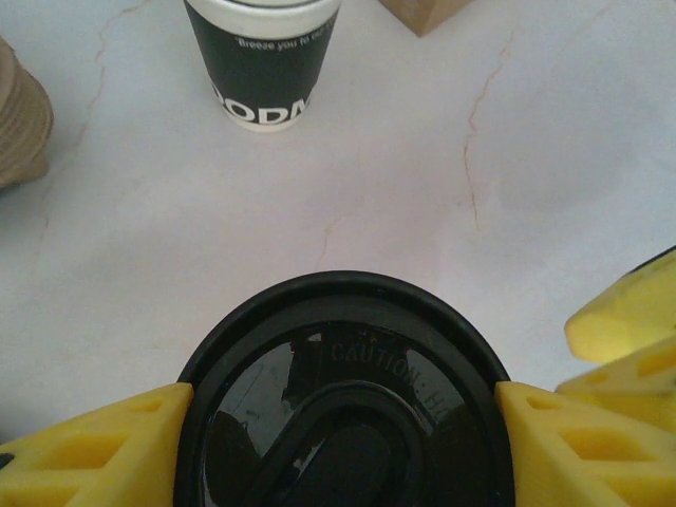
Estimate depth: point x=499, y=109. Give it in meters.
I'd say 0.315 meters.

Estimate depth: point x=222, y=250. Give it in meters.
I'd say 0.249 meters.

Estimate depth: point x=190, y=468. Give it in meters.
I'd say 0.084 meters.

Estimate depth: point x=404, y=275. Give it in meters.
I'd say 0.263 meters.

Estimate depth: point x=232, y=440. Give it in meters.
I'd say 0.086 meters.

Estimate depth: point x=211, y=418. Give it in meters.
I'd say 0.088 meters.

